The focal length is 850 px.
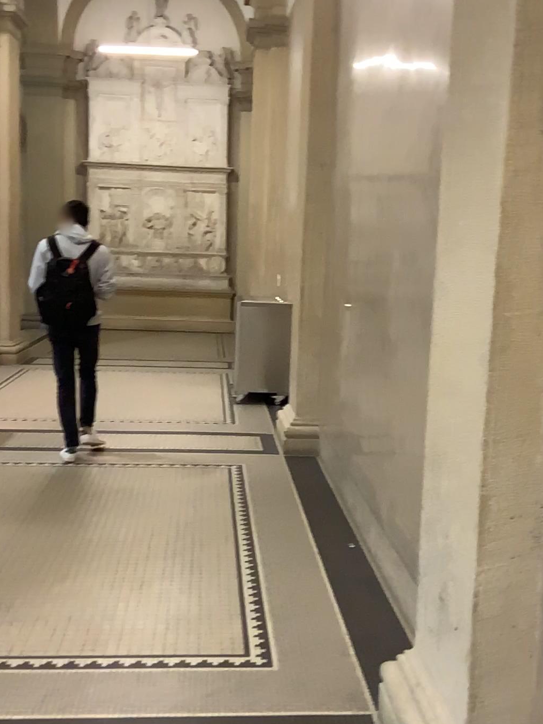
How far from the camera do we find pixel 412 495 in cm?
342

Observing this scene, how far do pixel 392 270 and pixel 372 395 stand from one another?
0.80 meters

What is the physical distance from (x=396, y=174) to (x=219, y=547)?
2033 millimetres

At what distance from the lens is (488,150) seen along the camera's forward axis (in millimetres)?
2083

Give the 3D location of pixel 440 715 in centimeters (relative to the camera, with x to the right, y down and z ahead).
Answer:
(46, 96, 232)

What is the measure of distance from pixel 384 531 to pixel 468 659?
194 cm

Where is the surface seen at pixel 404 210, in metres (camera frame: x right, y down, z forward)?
(0.58, -0.65, 3.67)

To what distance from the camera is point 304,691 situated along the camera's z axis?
117 inches

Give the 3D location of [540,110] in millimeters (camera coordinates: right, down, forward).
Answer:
(635, -593, 1994)

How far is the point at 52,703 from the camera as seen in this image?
2823 millimetres

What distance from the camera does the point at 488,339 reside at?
6.83ft

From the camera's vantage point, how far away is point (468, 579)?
7.07ft

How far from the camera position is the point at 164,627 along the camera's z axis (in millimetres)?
3425

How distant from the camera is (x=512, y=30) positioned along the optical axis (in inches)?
77.8

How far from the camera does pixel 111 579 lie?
12.8ft
